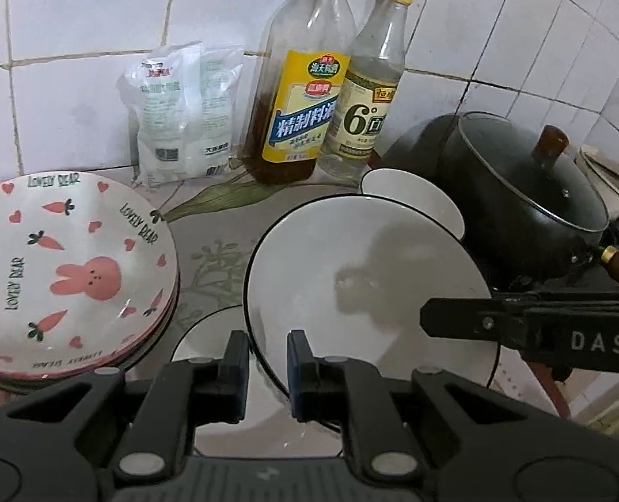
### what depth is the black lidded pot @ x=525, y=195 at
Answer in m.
Approx. 0.434 m.

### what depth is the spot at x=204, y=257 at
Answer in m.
Approx. 0.377 m.

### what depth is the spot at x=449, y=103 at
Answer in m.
Approx. 0.617 m.

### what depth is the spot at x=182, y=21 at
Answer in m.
Approx. 0.353 m.

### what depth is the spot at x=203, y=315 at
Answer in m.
Approx. 0.336 m.

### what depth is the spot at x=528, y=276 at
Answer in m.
Approx. 0.487 m.

